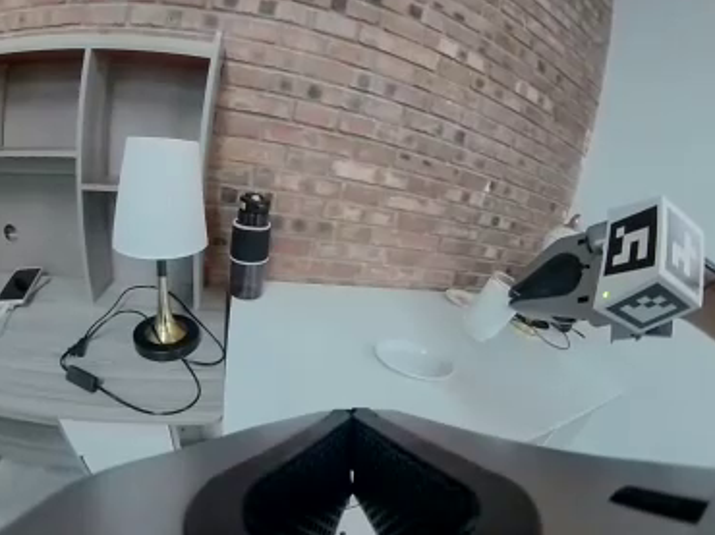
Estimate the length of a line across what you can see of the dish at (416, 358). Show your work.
Real size: about 16.5 cm
Opposite edges: (375, 344), (446, 376)
Size in the image = sqrt((446 - 375)^2 + (376 - 344)^2) = 78 px
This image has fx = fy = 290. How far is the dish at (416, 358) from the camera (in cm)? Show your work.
Distance from the camera = focal length * real size / size in the image = 290 * 16.5 / 78 = 61.3 cm
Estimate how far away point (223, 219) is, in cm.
71.4
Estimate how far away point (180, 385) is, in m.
0.436
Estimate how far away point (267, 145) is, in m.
0.673
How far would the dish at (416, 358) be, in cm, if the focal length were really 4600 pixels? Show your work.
Distance from the camera = focal length * real size / size in the image = 4600 * 16.5 / 78 = 973.1 cm
